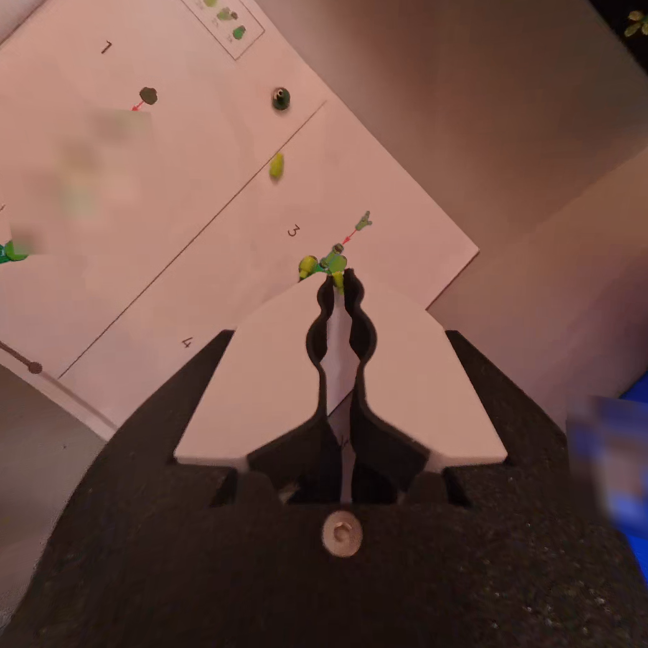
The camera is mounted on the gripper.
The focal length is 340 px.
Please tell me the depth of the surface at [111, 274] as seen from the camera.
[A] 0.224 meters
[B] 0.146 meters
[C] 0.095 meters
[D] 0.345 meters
B
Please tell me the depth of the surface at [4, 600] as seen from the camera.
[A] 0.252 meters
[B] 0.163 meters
B
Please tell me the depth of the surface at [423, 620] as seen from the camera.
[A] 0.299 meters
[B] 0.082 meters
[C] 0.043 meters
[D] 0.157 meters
C
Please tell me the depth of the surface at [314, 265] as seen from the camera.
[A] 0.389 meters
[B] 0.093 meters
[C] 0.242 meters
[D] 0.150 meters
D
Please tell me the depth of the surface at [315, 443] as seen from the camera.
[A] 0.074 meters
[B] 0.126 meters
A
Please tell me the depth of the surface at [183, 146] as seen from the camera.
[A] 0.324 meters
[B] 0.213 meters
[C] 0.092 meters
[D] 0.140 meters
D
